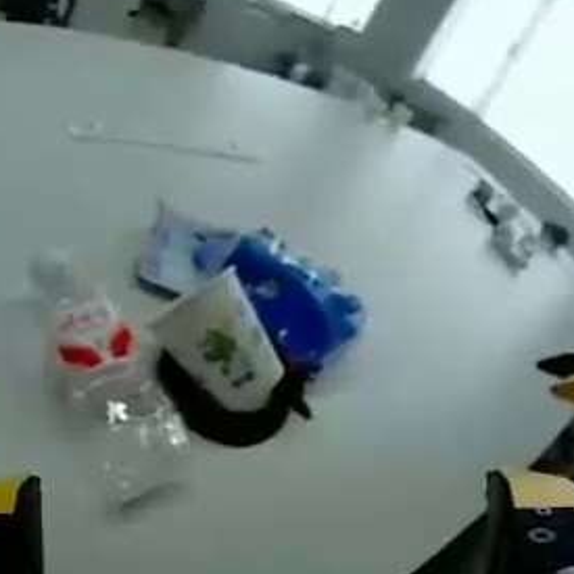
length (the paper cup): 0.088 m
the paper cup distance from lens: 0.275 m
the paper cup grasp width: 0.056 m
